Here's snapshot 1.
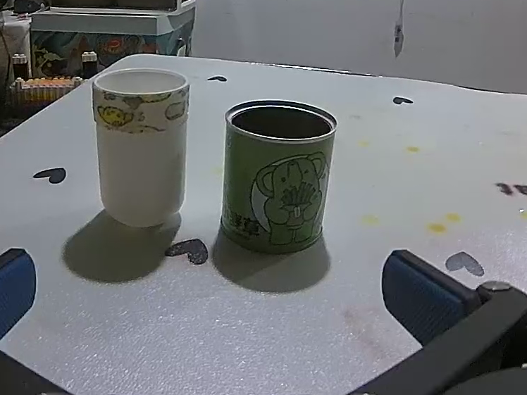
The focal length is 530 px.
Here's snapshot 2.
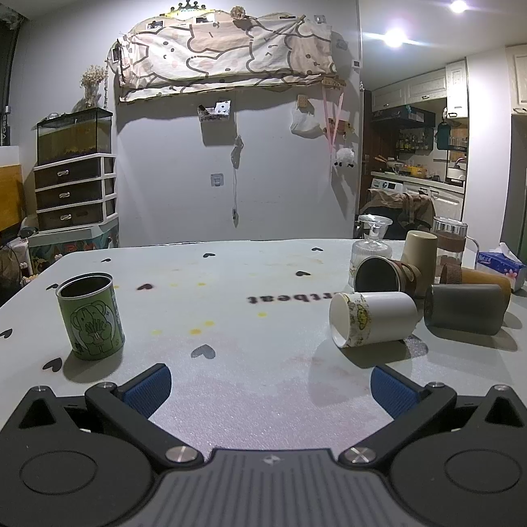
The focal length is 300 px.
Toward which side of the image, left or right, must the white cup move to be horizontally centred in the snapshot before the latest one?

right

